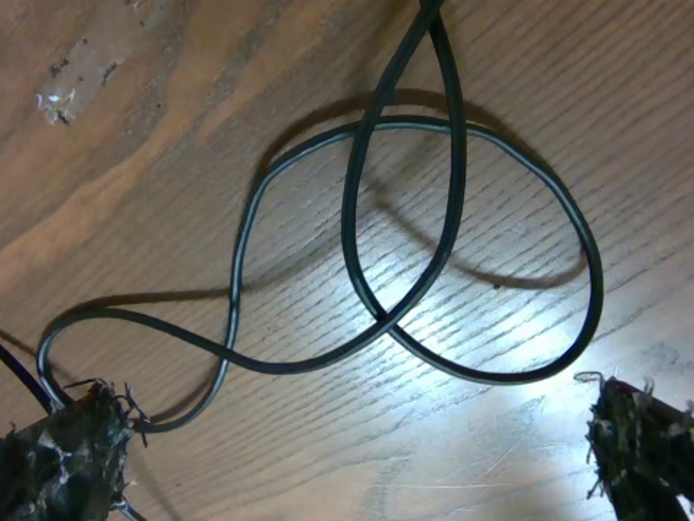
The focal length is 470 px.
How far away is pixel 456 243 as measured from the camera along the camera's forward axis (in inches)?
7.34

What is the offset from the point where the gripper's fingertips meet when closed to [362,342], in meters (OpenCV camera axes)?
(0.006, 0.001, 0.109)

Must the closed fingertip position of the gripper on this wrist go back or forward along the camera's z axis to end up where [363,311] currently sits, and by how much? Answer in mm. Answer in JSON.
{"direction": "forward", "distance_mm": 108}

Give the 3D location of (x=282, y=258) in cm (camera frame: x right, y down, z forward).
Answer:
(-2.7, -0.1, 19.5)

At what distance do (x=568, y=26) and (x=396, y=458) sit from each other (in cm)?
20.4

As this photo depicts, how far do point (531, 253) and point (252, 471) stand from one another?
0.184m

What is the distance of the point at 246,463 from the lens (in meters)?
0.251

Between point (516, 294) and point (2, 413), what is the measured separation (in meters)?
0.270

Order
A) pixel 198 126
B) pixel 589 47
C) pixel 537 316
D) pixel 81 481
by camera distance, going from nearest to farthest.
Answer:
pixel 81 481 < pixel 589 47 < pixel 198 126 < pixel 537 316

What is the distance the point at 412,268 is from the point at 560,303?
63mm

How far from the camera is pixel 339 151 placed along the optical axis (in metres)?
0.174

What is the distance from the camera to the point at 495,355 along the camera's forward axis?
8.17 inches

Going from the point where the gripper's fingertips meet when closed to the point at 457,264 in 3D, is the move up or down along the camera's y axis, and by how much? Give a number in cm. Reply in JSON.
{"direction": "up", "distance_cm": 3.3}

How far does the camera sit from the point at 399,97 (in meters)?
0.165

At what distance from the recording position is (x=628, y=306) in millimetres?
192

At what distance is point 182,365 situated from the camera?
225mm

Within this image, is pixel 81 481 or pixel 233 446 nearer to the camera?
pixel 81 481

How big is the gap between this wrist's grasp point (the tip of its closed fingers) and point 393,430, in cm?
14.8

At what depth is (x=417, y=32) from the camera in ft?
0.499

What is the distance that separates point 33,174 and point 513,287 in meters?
0.200

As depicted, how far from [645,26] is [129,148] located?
18.5 cm

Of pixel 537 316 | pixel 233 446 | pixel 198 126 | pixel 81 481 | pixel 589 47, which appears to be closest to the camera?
pixel 81 481

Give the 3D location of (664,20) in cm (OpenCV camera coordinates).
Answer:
(10.1, -7.6, 14.7)

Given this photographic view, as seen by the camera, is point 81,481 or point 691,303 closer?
point 81,481

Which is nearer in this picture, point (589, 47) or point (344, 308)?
point (589, 47)

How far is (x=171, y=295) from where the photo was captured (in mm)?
208

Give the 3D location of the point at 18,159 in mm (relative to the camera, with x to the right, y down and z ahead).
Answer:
(-131, -40, 186)
